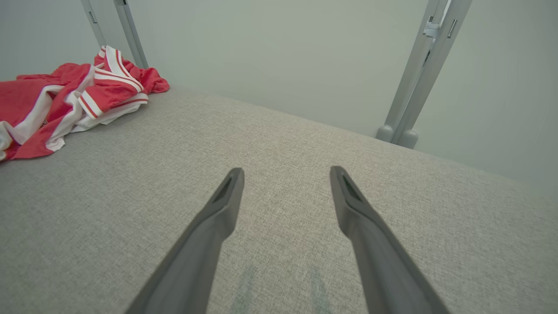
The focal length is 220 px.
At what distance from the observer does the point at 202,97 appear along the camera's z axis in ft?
1.282

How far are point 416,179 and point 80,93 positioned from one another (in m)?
0.445

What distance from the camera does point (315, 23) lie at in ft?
1.644

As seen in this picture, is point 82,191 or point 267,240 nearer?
point 267,240

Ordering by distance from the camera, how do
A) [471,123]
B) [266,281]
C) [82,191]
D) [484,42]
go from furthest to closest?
[471,123], [484,42], [82,191], [266,281]

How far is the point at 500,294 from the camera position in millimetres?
142

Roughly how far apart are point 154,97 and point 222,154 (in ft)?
0.742

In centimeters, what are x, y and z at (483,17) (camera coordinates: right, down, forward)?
(37.6, -25.3, 37.2)

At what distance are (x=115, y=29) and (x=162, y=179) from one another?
825 mm

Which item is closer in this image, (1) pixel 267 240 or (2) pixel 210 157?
(1) pixel 267 240

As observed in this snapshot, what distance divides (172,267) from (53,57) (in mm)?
877

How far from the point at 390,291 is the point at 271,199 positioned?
0.146m

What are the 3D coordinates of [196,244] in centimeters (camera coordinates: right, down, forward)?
(-2.6, 2.8, 6.8)

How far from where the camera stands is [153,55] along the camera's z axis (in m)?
0.798

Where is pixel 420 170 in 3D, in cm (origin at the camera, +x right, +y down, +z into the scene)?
(16.6, 1.7, 24.8)

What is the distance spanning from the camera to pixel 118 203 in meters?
0.193

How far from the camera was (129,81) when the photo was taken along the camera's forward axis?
0.307m

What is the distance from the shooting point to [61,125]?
0.262 metres

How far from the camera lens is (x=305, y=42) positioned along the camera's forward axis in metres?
0.534

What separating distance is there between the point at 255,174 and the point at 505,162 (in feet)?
1.960

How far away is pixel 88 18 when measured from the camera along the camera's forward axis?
0.644 metres

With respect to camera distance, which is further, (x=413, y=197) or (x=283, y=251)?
(x=413, y=197)

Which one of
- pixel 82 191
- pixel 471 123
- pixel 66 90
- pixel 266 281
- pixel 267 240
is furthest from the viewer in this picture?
pixel 471 123
